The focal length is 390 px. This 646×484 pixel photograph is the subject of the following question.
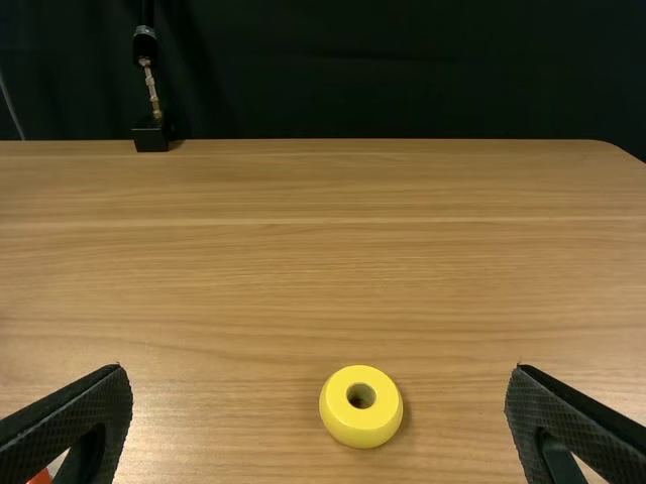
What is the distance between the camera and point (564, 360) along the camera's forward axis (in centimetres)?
27.2

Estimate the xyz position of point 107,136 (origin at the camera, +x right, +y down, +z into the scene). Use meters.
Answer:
(-0.386, -0.198, 0.718)

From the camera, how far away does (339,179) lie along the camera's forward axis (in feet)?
1.61

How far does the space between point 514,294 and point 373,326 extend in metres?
0.13

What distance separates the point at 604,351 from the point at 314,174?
0.35m

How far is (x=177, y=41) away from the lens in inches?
25.25

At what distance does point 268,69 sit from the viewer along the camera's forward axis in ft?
2.16

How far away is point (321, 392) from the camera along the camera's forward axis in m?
0.23

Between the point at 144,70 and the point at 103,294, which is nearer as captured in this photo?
the point at 103,294

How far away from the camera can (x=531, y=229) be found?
15.88 inches

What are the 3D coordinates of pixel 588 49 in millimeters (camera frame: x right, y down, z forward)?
(430, -307, 612)

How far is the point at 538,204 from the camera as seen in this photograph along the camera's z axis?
444mm

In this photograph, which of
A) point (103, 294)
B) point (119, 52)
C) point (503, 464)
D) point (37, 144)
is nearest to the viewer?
point (503, 464)

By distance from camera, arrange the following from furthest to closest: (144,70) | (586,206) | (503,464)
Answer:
(144,70)
(586,206)
(503,464)

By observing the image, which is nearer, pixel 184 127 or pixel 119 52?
pixel 119 52

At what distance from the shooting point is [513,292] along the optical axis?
1.073 feet

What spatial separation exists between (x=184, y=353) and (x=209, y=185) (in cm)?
25.5

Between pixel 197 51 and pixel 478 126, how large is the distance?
500 millimetres

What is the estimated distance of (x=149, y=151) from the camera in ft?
1.83

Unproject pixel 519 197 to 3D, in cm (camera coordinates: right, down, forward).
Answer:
(23.8, -5.5, 45.7)

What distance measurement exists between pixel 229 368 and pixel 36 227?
0.952 feet

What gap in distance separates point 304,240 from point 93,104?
1.787 feet
